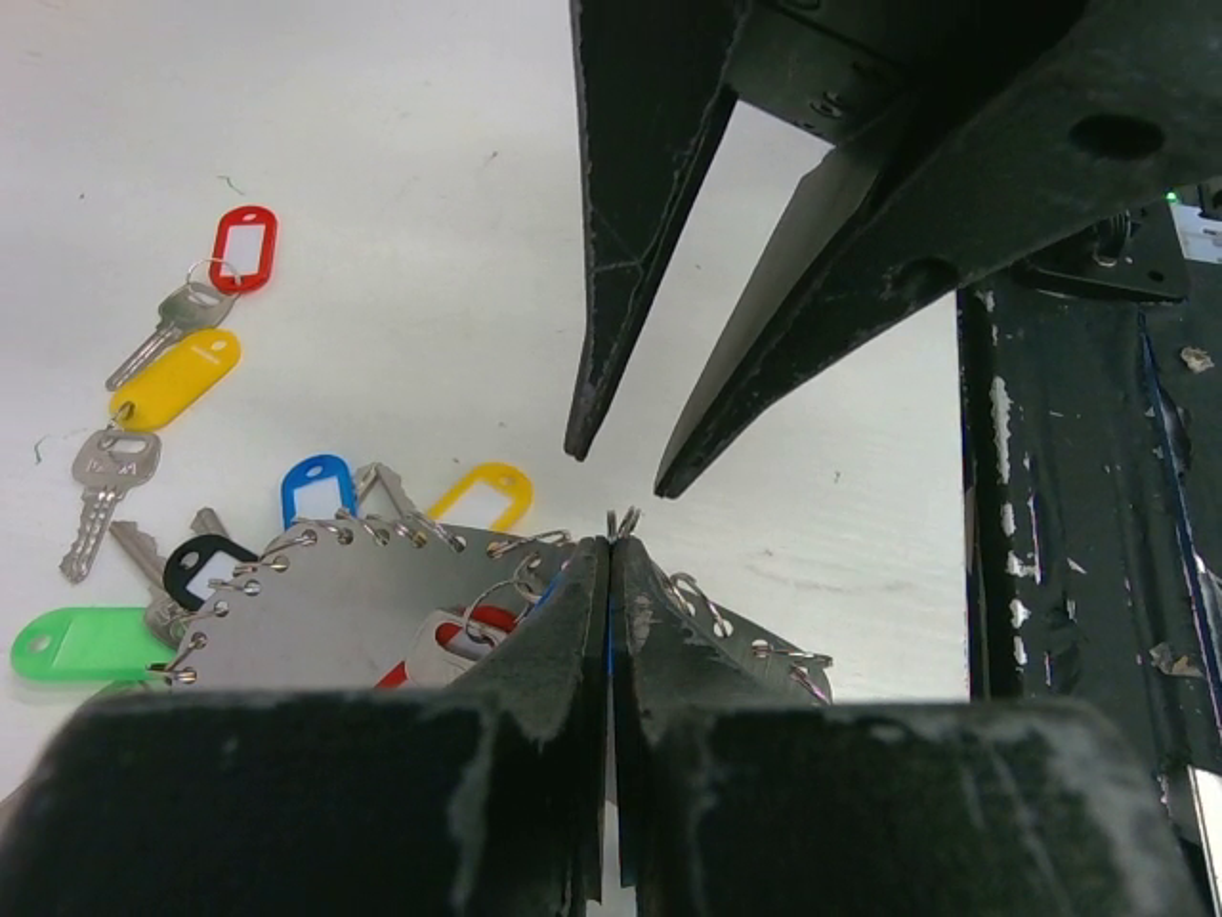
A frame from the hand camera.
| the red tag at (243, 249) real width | 2.4 centimeters |
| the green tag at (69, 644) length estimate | 4.1 centimeters |
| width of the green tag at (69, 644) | 2.1 centimeters |
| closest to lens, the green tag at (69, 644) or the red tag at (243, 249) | the green tag |
